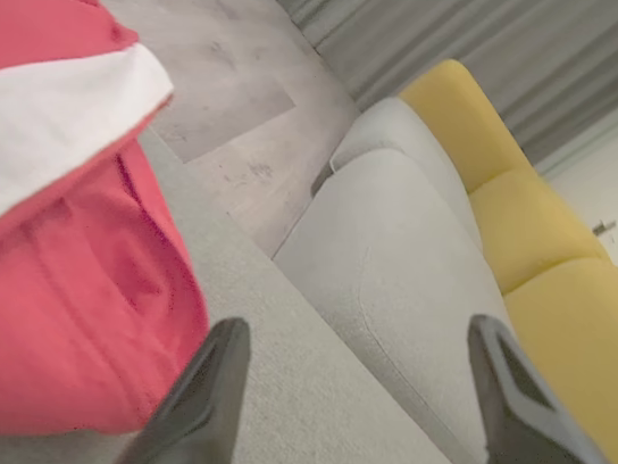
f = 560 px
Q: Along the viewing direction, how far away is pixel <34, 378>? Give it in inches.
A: 6.3
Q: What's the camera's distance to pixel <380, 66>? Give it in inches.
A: 137.5
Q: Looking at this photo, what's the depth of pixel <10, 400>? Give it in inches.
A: 6.1
